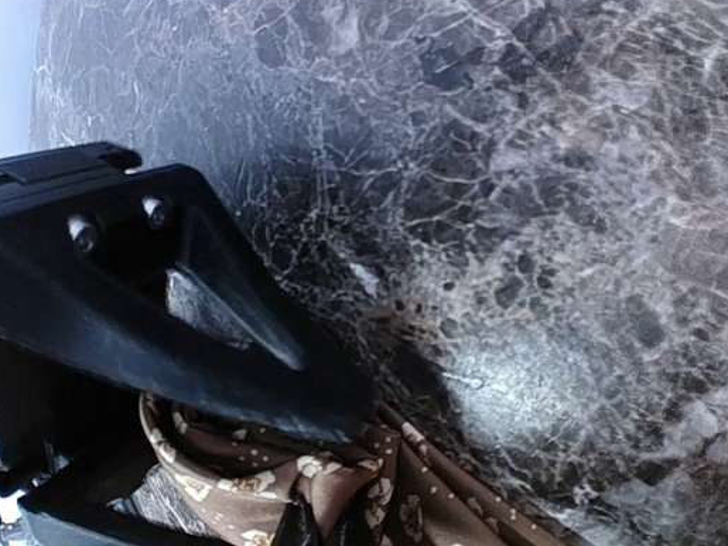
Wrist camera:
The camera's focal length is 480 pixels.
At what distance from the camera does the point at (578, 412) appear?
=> 6.9 cm
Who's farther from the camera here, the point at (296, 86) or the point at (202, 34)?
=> the point at (202, 34)
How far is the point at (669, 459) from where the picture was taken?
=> 5.8 cm
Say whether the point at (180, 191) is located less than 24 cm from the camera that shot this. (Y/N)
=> Y
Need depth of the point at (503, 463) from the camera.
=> 7.9 cm
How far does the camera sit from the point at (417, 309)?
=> 9.0 cm
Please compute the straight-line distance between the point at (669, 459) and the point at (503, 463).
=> 3.0 cm
